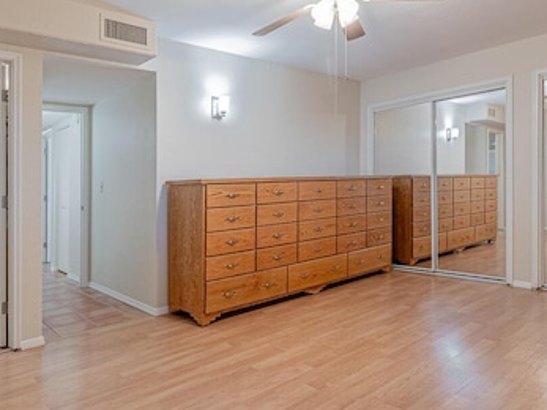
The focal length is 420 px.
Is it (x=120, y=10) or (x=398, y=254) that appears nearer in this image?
(x=120, y=10)

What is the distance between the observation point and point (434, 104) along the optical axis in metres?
5.54

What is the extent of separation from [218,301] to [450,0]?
304cm

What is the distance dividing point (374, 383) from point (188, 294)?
1711mm

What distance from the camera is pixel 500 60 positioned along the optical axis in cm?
485

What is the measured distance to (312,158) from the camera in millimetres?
5501

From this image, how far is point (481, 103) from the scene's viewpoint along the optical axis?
17.8ft

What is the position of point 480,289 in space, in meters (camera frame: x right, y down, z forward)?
(2.12, 0.86, 4.88)

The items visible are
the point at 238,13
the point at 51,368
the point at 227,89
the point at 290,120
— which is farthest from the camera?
the point at 290,120

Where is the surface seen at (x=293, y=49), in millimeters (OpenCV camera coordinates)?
(194, -1648, 4420)

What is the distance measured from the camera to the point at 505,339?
3403mm

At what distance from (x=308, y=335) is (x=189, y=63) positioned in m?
2.66

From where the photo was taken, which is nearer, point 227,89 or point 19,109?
point 19,109

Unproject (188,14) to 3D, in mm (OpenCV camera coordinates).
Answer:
(-703, -1552, 3283)

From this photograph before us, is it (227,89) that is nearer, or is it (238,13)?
(238,13)

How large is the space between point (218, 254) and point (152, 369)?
114 cm

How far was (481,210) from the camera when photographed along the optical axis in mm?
6062

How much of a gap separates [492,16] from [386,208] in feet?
8.02

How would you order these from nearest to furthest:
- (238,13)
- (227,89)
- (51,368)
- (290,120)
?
(51,368), (238,13), (227,89), (290,120)

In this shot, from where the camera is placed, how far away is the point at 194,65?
4.03m

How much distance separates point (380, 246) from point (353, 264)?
1.99 ft

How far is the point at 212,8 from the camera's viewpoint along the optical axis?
319cm

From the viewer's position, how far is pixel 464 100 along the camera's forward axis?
5459mm
